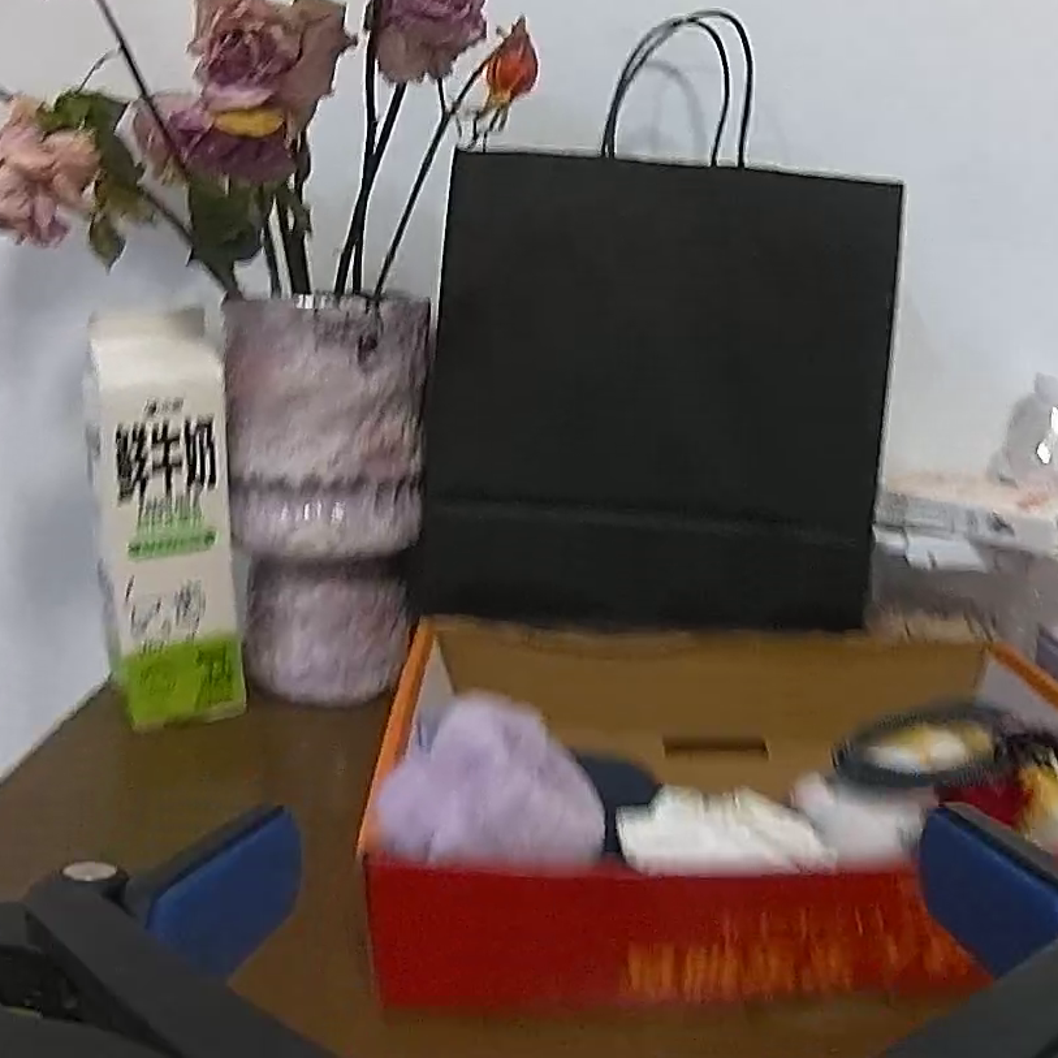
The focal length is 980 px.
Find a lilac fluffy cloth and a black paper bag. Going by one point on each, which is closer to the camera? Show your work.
Lilac fluffy cloth: at (496, 794), depth ≈ 29.8 cm
Black paper bag: at (663, 348), depth ≈ 51.6 cm
Comparison: 29.8 < 51.6
Closer: lilac fluffy cloth
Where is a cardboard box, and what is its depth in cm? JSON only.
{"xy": [713, 712], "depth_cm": 53.4}
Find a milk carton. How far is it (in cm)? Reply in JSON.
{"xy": [156, 371], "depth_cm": 47.3}
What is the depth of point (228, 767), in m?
0.48
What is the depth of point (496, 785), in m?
0.30
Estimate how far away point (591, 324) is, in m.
0.51
